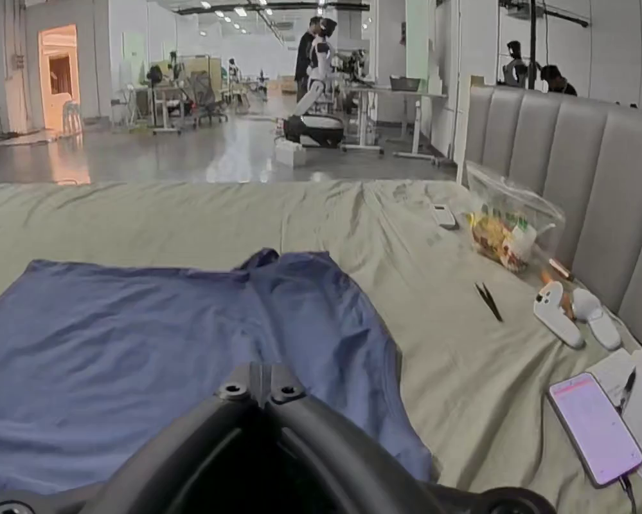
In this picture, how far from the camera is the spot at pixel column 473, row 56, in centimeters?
264.6 centimeters
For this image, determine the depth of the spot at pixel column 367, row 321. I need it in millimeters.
529 millimeters
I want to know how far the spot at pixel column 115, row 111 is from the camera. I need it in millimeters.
5752 millimeters
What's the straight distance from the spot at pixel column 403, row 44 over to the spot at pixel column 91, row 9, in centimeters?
593.2 centimeters
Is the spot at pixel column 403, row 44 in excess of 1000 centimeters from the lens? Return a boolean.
False
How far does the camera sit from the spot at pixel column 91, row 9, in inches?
193.8 inches
